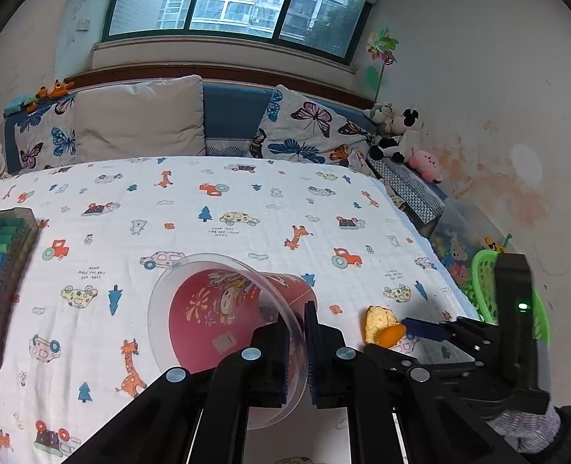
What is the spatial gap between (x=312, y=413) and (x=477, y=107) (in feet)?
4.563

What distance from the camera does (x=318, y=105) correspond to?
1.058 meters

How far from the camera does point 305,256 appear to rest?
29.3 cm

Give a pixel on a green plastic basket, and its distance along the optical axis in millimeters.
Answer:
[487,286], 412 millimeters

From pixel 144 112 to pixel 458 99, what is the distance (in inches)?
58.97

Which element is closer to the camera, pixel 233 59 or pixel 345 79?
pixel 233 59

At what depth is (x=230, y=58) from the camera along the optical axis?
136.7 cm

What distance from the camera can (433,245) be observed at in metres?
0.884

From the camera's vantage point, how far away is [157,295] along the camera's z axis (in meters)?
0.122

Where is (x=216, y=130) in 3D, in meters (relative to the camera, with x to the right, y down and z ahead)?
(-0.322, -0.478, 1.031)

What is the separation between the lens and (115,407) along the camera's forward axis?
0.114 meters

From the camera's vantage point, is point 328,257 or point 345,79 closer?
point 328,257

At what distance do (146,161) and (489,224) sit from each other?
127.4cm

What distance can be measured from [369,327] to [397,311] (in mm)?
71

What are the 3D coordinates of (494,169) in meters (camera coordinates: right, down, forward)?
(0.968, -0.314, 0.787)

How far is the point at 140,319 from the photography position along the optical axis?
0.179 metres

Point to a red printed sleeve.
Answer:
(216, 313)

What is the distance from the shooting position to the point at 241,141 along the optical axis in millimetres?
1090

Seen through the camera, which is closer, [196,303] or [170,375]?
[170,375]
